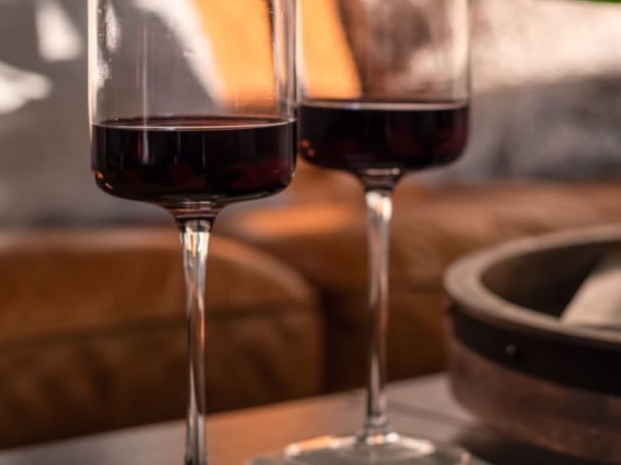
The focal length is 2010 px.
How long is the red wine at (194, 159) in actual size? Approx. 3.2 inches
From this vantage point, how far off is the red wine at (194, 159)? Approx. 31.4 inches
